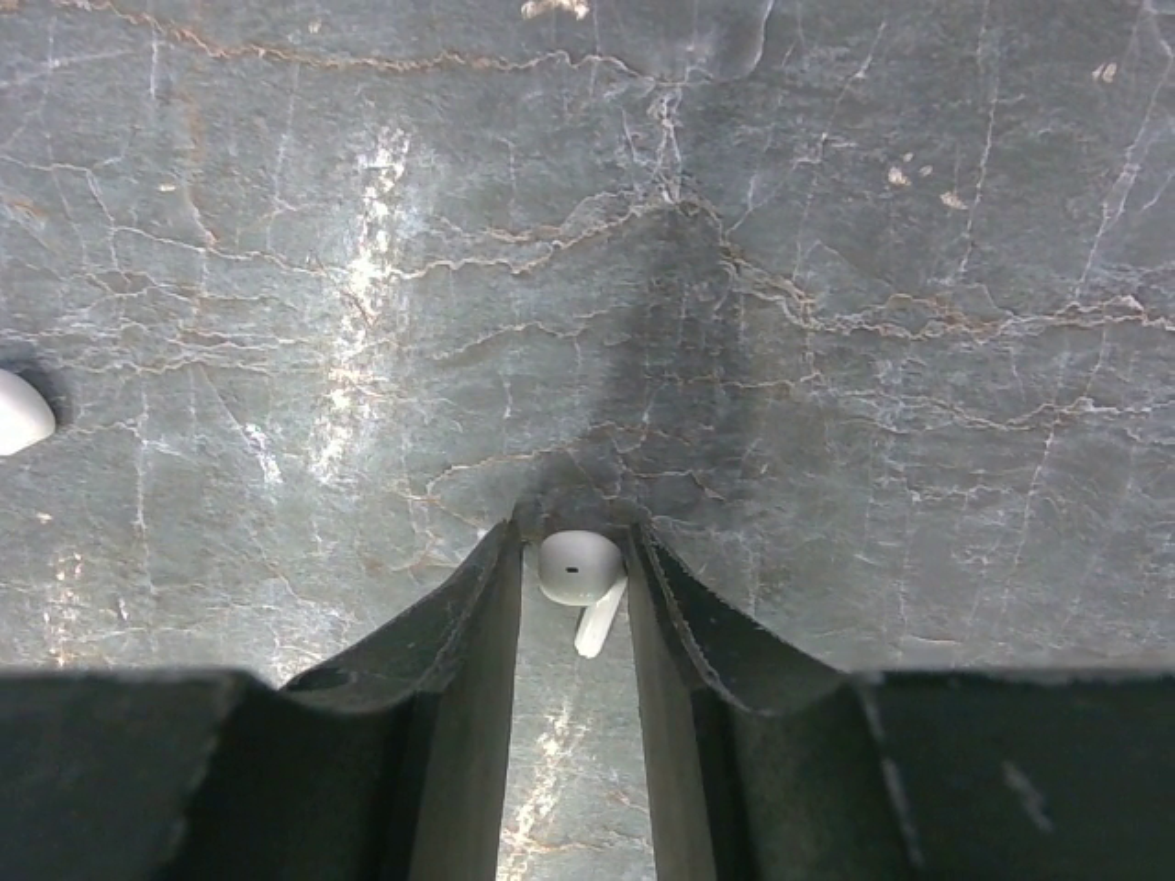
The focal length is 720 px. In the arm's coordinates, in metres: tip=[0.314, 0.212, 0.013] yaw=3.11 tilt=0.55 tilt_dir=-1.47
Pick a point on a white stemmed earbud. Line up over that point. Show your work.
White stemmed earbud: at (582, 580)
Spot straight below the gripper: (575, 541)
Error right in the picture ≈ 0.002 m
Error up in the picture ≈ -0.007 m
Picture right, in the arm's axes = (cos(yaw), sin(yaw)) = (cos(3.11), sin(3.11)) = (-1.000, 0.032)
Picture up, in the arm's axes = (-sin(yaw), cos(yaw)) = (-0.032, -1.000)
Move = error right × picture right + error up × picture up = 0.002 × (-1.000, 0.032) + (-0.007) × (-0.032, -1.000) = (-0.002, 0.007) m
New position = tip + move = (0.314, 0.212) + (-0.002, 0.007) = (0.312, 0.219) m
Length of the move = √((-0.002)² + 0.007²) = 0.007 m
Already lined up (within 0.02 m)? 0.007 < 0.02, so yes
